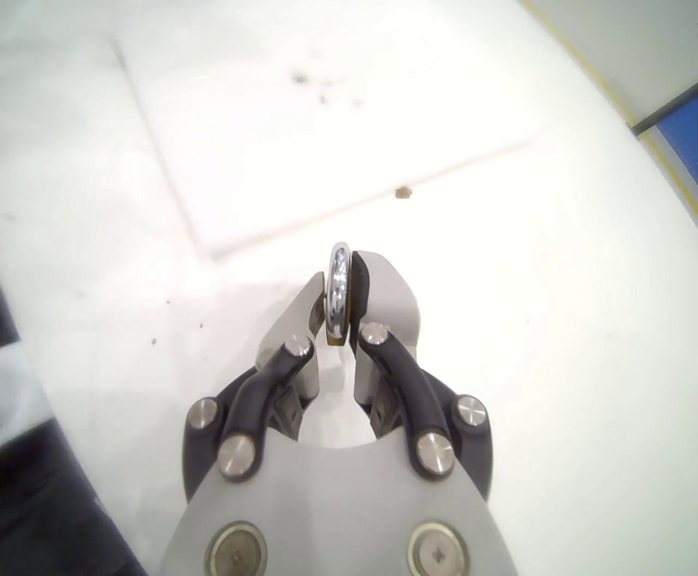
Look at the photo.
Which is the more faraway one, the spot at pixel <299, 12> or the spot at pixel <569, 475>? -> the spot at pixel <299, 12>
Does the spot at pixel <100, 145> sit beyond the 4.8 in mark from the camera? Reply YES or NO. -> YES
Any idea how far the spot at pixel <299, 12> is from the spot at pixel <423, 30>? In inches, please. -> 5.0 in
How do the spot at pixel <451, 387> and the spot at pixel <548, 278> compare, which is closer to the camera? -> the spot at pixel <451, 387>
